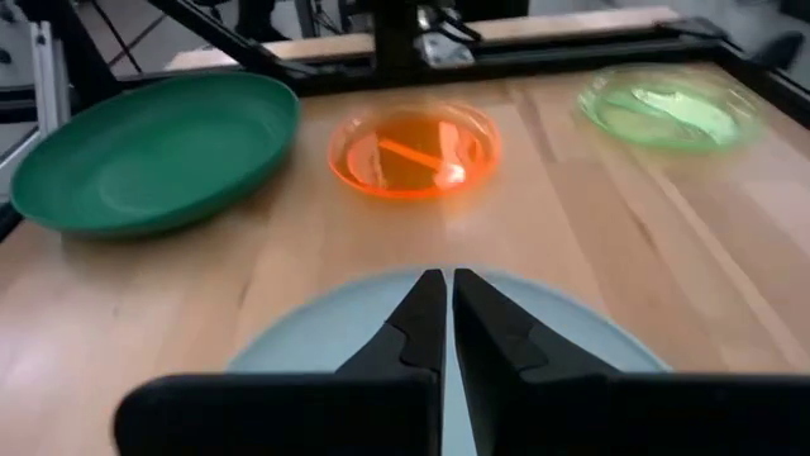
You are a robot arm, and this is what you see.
Direction to move the gripper sideways, toward the green plate at 175,147: left.
To reach the green plate at 175,147, the translucent orange plate at 414,151 would have to move horizontally in the image, toward the left.
